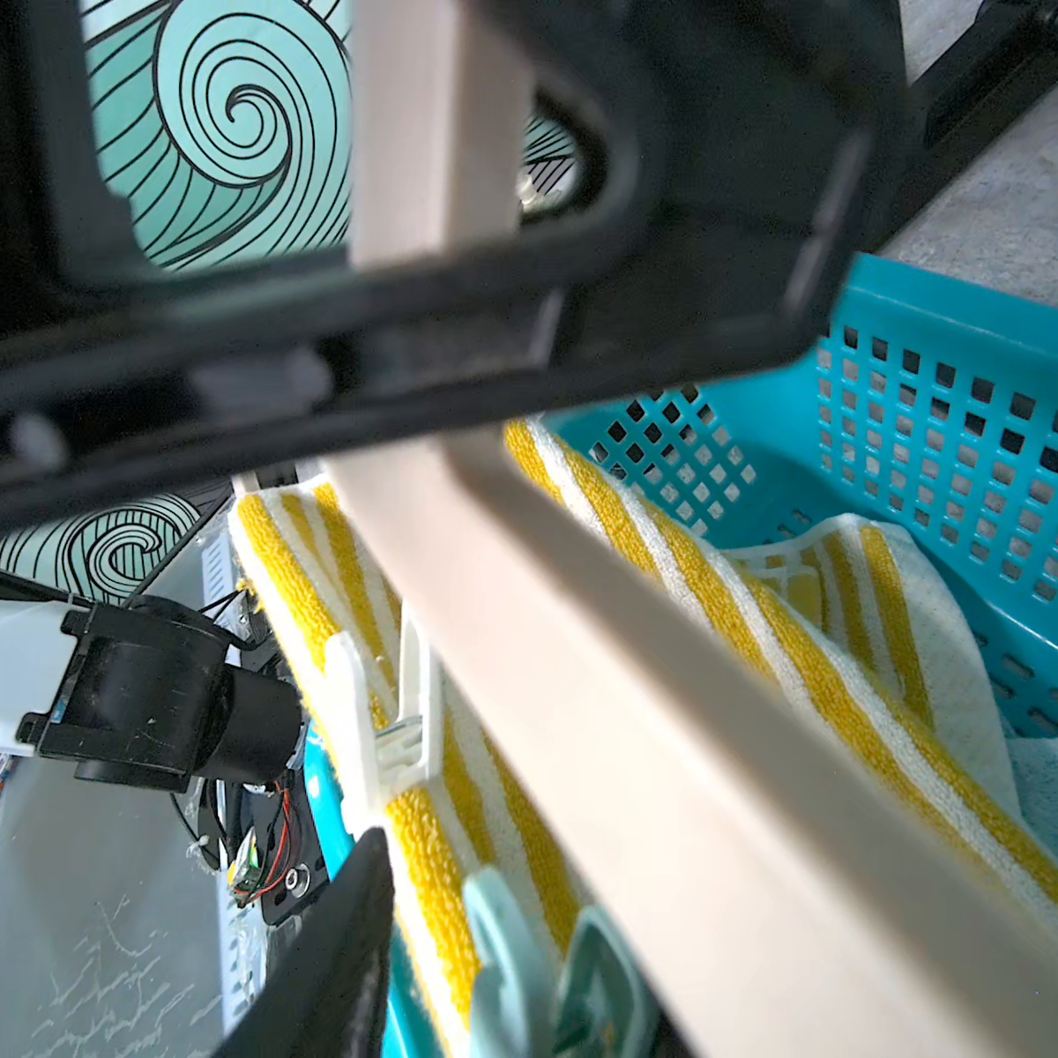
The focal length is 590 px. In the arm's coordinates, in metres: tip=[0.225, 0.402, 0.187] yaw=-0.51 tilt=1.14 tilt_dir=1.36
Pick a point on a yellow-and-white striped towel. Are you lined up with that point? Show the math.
Yellow-and-white striped towel: at (432, 851)
Going straight down, the gripper lands at: (765, 915)
Gap right in the image ≈ -0.019 m
Gap up in the image ≈ 0.003 m
Image right, in the arm's axes = (cos(yaw), sin(yaw)) = (cos(-0.51), sin(-0.51)) = (0.873, -0.488)
Image up, in the arm's axes = (-sin(yaw), cos(yaw)) = (0.488, 0.873)
Move = gap right * image right + gap up * image up = -0.019 * (0.873, -0.488) + 0.003 * (0.488, 0.873) = (-0.015, 0.012) m
Target = tip + move = (0.225, 0.402) + (-0.015, 0.012) = (0.210, 0.414) m
Distance to move = sqrt((-0.015)^2 + 0.012^2) = 0.019 m
Lined up (within 0.02 m)? 0.019 < 0.02, so yes
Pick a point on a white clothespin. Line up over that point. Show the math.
White clothespin: at (353, 727)
Going straight down, the gripper lands at: (765, 915)
Gap right in the image ≈ -0.024 m
Gap up in the image ≈ 0.021 m
Image right, in the arm's axes = (cos(yaw), sin(yaw)) = (cos(-0.51), sin(-0.51)) = (0.873, -0.488)
Image up, in the arm's axes = (-sin(yaw), cos(yaw)) = (0.488, 0.873)
Move = gap right * image right + gap up * image up = -0.024 * (0.873, -0.488) + 0.021 * (0.488, 0.873) = (-0.011, 0.030) m
Target = tip + move = (0.225, 0.402) + (-0.011, 0.030) = (0.214, 0.432) m
Distance to move = sqrt((-0.011)^2 + 0.030^2) = 0.032 m
Lined up already (within 0.02 m)? 0.032 >= 0.02, so no
